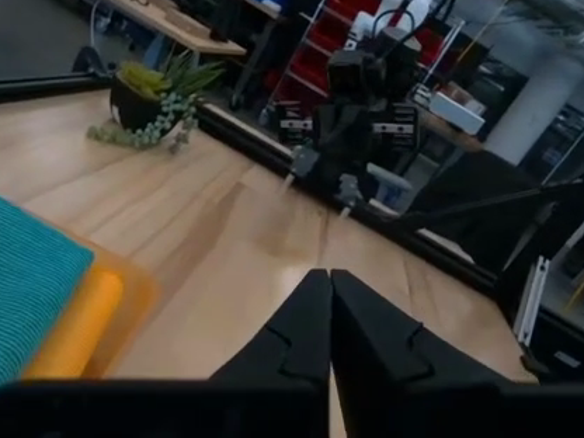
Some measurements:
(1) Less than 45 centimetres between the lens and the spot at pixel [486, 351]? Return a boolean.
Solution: false
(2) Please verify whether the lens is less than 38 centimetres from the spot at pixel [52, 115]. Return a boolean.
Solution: false
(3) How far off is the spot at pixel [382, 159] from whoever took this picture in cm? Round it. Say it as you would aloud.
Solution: fifty-eight centimetres
